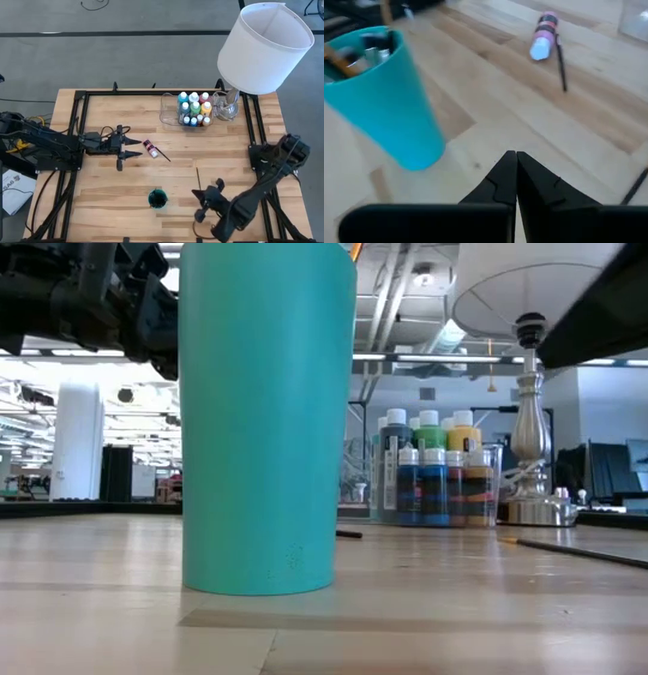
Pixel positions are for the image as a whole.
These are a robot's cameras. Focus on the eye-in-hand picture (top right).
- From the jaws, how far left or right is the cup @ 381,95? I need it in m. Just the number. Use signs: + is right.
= -0.093
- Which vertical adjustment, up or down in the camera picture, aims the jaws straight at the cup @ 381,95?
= up
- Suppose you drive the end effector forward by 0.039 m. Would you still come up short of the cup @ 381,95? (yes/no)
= yes
